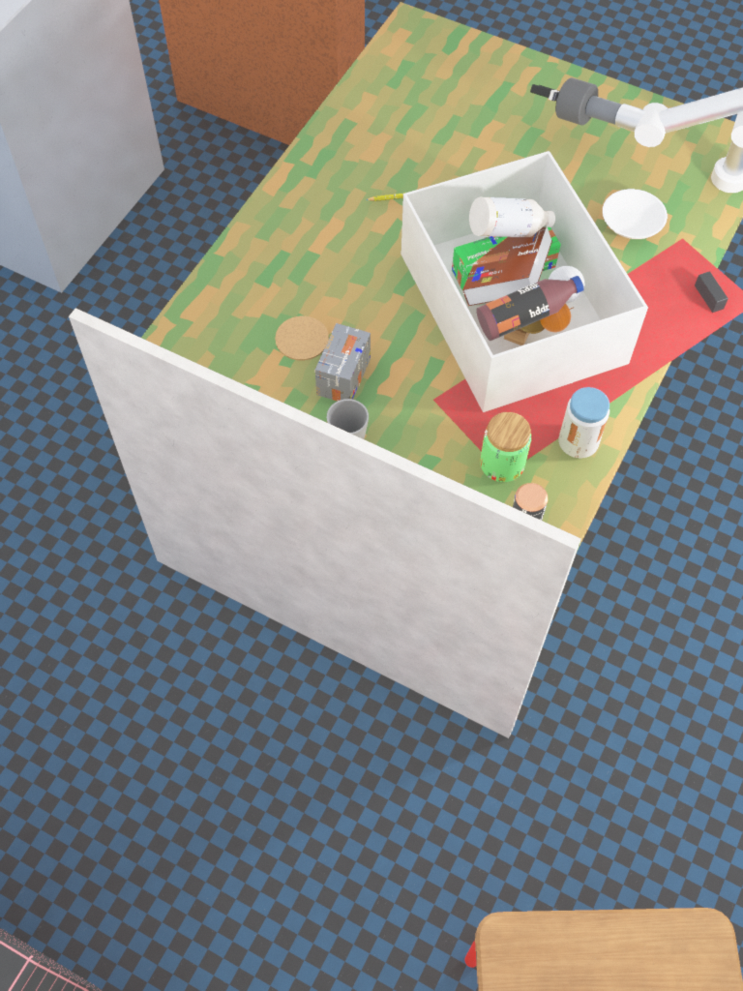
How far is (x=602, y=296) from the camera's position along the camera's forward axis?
7.231ft

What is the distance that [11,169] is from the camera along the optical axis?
9.218 ft

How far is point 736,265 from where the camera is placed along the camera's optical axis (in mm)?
3263

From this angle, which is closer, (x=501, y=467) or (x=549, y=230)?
(x=501, y=467)

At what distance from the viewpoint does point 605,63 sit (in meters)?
3.650

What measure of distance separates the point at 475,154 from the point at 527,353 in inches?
25.11

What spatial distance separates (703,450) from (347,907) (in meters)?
1.426

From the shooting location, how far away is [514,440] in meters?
1.980

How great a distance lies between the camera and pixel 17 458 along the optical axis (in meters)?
2.954

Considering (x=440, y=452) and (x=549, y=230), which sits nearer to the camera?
(x=440, y=452)

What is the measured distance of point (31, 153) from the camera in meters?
2.819

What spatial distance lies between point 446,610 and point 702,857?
0.841 metres

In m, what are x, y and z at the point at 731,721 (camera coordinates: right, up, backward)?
(0.811, -0.508, -2.630)

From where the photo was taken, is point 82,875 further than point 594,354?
Yes

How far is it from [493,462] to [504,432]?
0.062 metres

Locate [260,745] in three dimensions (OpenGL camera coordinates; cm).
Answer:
(-24.6, -55.6, -260.0)

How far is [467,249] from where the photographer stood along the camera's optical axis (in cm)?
223.8
